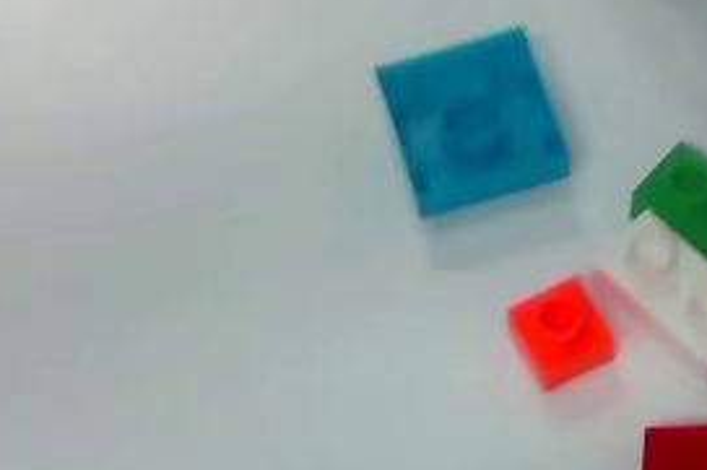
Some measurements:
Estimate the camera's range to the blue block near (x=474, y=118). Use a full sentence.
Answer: The range from the camera to the blue block near (x=474, y=118) is 31 centimetres.
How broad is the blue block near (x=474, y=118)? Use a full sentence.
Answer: Side to side, the width of the blue block near (x=474, y=118) is about 3 centimetres.
